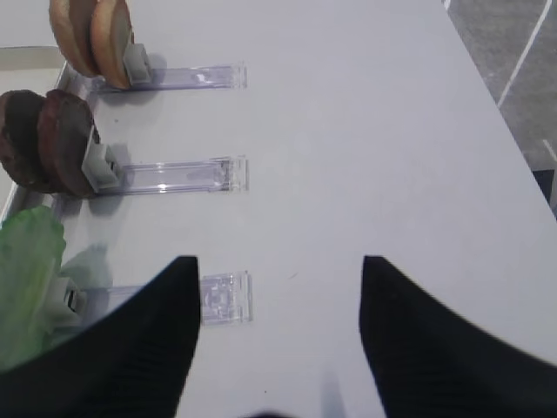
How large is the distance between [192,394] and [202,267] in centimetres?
9.6

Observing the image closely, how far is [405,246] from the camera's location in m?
0.36

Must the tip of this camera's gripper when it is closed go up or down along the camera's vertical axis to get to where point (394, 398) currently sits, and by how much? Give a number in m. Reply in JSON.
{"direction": "down", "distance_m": 0.019}

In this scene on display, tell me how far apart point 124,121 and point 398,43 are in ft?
1.11

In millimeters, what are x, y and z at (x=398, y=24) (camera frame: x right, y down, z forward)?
(152, -222, 555)

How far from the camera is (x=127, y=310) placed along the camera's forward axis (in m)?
0.09

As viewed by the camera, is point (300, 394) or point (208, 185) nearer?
point (300, 394)

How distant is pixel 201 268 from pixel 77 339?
0.915ft

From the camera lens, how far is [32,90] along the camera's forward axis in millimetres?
488

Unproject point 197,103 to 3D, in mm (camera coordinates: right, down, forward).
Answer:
(-92, -102, 471)

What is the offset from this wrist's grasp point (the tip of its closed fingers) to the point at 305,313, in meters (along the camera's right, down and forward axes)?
(0.019, 0.065, 0.205)

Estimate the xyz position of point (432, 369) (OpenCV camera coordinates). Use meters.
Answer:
(0.025, 0.029, 0.071)

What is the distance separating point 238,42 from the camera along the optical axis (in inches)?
21.14

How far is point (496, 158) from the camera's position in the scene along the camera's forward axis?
1.368 feet

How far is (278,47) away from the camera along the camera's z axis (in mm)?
530

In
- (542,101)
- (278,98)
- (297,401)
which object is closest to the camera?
(297,401)

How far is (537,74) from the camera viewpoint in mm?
1778

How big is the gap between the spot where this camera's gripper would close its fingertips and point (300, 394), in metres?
0.20

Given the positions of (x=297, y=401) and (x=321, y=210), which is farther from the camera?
(x=321, y=210)

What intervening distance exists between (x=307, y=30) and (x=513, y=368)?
0.54m

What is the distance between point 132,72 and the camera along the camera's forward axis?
467 millimetres

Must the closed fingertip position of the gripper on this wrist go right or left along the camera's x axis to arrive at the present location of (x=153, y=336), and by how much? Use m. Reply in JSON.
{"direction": "left", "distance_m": 0.024}

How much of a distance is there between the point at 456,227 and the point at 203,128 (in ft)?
0.87

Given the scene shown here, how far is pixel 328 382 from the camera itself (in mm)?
298

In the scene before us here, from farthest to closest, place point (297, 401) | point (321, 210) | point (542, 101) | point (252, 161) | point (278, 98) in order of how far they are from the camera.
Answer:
point (542, 101) > point (278, 98) > point (252, 161) > point (321, 210) > point (297, 401)

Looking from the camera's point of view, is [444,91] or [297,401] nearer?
[297,401]

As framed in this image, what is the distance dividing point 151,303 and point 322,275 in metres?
0.27
